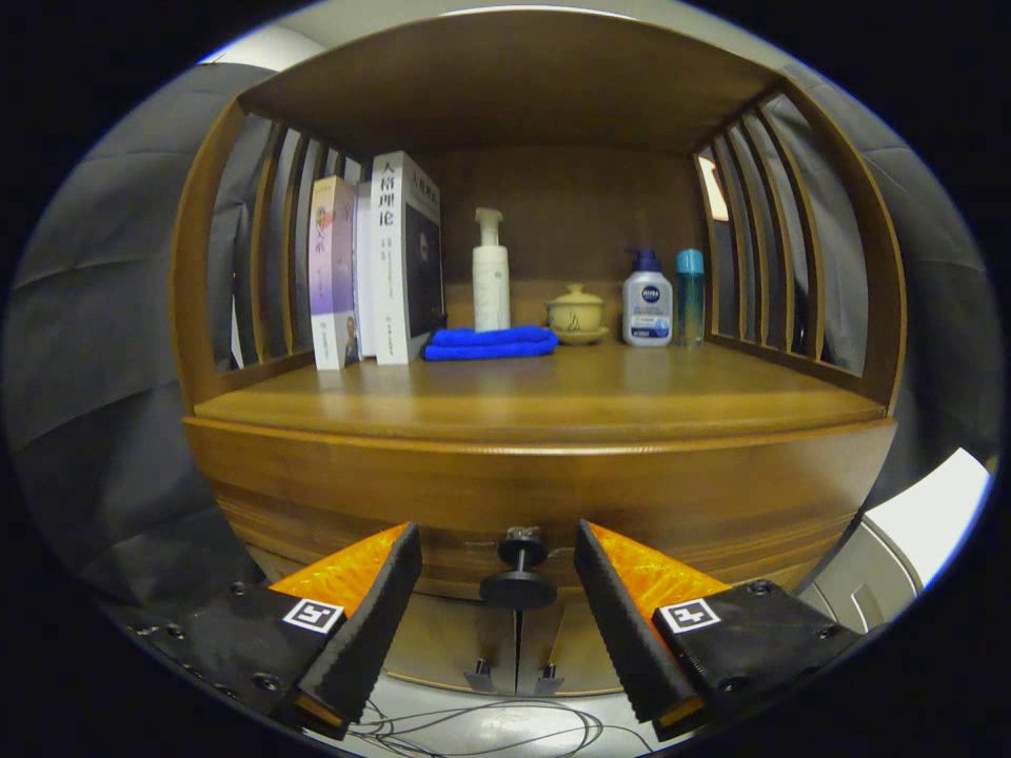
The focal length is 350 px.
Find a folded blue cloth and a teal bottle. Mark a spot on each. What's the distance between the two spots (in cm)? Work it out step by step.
Folded blue cloth: pixel (490, 342), depth ≈ 34.2 cm
Teal bottle: pixel (690, 294), depth ≈ 37.0 cm
Offset in the image plane ≈ 25.9 cm
Depth offset = 37.0 − 34.2 = 2.8 cm
Straight-line distance = √(offset in the image plane² + depth offset²) = √(25.9² + 2.8²) = 26.1 cm
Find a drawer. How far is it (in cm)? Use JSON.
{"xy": [413, 505], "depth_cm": 15.9}
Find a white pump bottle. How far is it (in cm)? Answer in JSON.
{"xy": [490, 272], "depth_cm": 37.1}
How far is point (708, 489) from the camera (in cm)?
14.0
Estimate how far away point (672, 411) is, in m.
0.17
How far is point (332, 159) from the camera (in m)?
0.32
